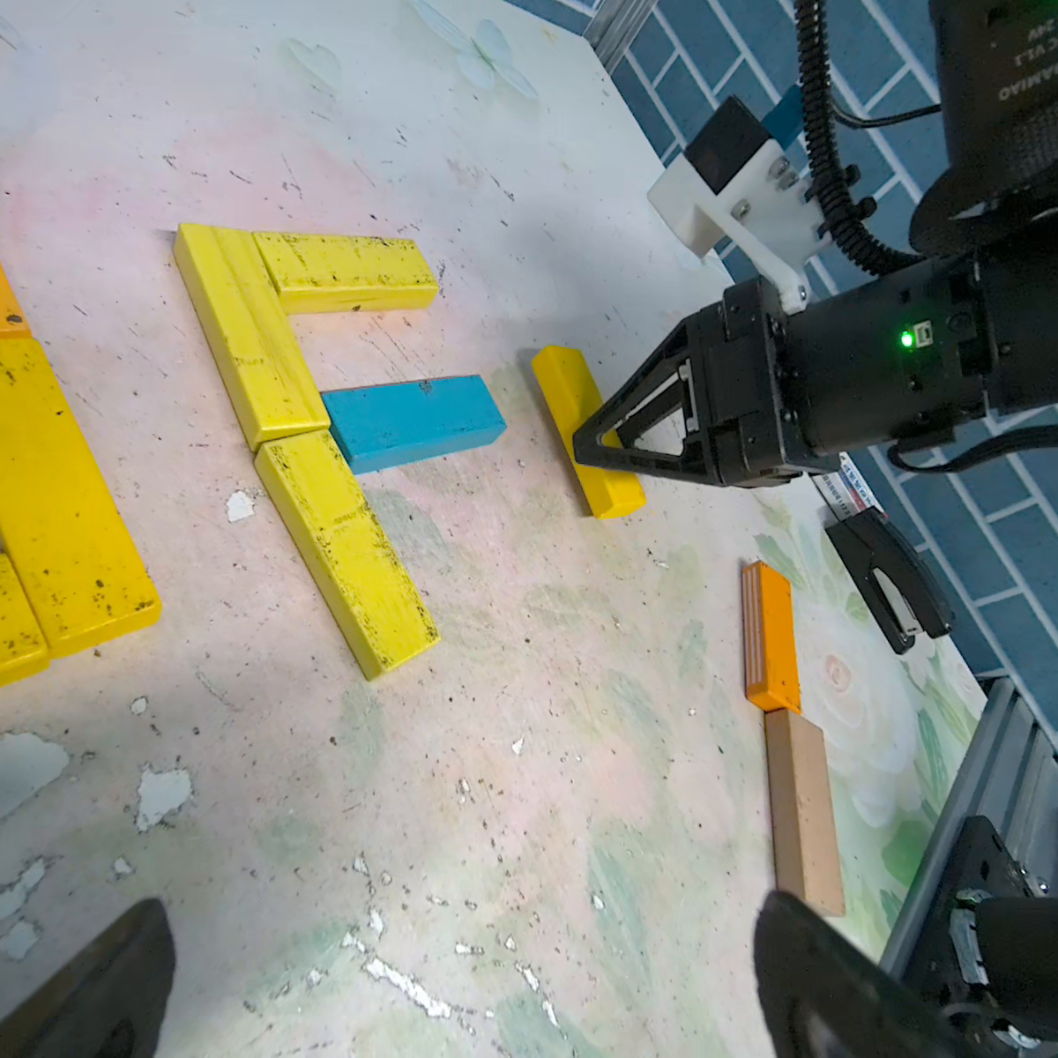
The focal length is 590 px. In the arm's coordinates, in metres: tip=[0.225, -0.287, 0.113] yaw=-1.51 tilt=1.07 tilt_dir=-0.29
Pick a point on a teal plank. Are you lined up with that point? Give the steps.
Teal plank: pixel (416, 422)
Where the gripper would land if lowered vertically: (274, 911)
Offset right in the image ≈ 0.030 m
Offset up in the image ≈ 0.173 m
Image right, in the arm's axes = (cos(yaw), sin(yaw)) = (cos(-1.51), sin(-1.51)) = (0.061, -0.998)
Image up, in the arm's axes = (-sin(yaw), cos(yaw)) = (0.998, 0.061)
Move = offset right × image right + offset up × image up = 0.030 × (0.061, -0.998) + 0.173 × (0.998, 0.061) = (0.174, -0.019) m
Goal = tip + move = (0.225, -0.287) + (0.174, -0.019) = (0.399, -0.306) m
Distance to move = √(0.174² + (-0.019)²) = 0.175 m
Lined up (within 0.02 m)? 0.175 ≥ 0.02, so no
